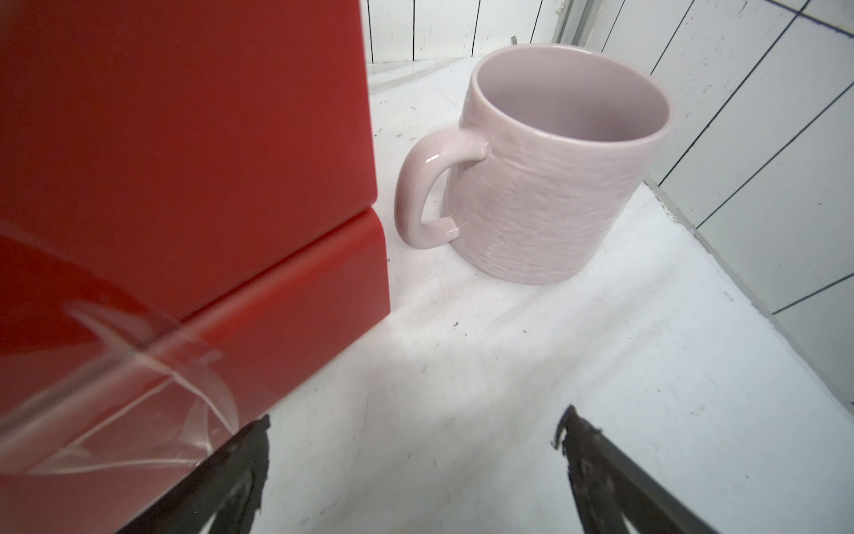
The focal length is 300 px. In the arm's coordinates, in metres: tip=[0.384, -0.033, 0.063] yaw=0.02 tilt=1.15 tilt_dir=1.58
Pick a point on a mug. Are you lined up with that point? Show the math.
Mug: at (545, 207)
Going straight down, the gripper lands at: (418, 485)
Error right in the image: about 0.061 m
Error up in the image: about 0.105 m
Image right, in the arm's axes = (cos(yaw), sin(yaw)) = (cos(0.02), sin(0.02)) = (1.000, 0.020)
Image up, in the arm's axes = (-sin(yaw), cos(yaw)) = (-0.020, 1.000)
Move = error right * image right + error up * image up = 0.061 * (1.000, 0.020) + 0.105 * (-0.020, 1.000) = (0.059, 0.106) m
New position = tip + move = (0.384, -0.033) + (0.059, 0.106) = (0.443, 0.073) m
Length of the move = sqrt(0.059^2 + 0.106^2) = 0.121 m
Lined up (within 0.02 m)? 0.121 >= 0.02, so no
